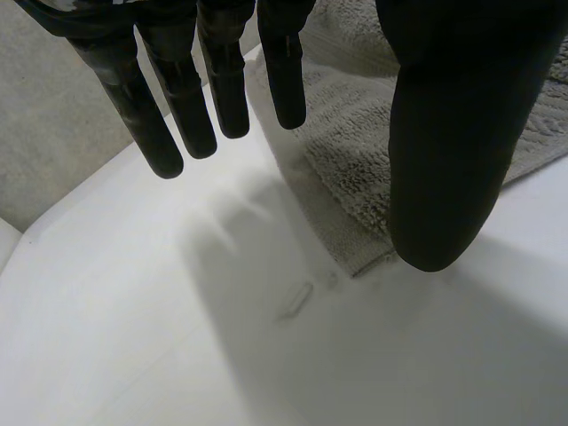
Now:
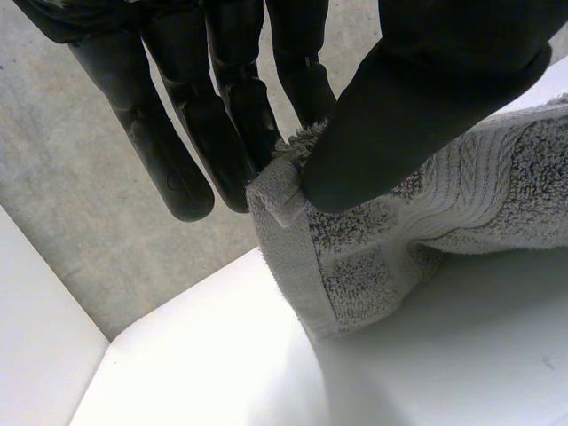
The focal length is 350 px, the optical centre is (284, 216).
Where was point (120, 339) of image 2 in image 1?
[32, 228]
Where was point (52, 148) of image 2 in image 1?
out of view
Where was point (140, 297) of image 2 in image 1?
[47, 182]
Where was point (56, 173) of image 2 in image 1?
out of view
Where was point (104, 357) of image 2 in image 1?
[18, 244]
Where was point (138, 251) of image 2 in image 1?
[30, 127]
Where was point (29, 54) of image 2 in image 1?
out of view
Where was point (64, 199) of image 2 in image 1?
out of view
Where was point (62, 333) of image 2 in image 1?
out of view
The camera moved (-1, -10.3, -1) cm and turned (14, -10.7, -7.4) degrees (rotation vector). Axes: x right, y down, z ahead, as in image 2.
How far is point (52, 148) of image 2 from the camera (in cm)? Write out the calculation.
In image 1: out of view, so can't triangulate
Depth: about 57.4 cm
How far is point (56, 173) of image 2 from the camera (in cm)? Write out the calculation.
In image 1: out of view, so can't triangulate
Depth: about 58.1 cm
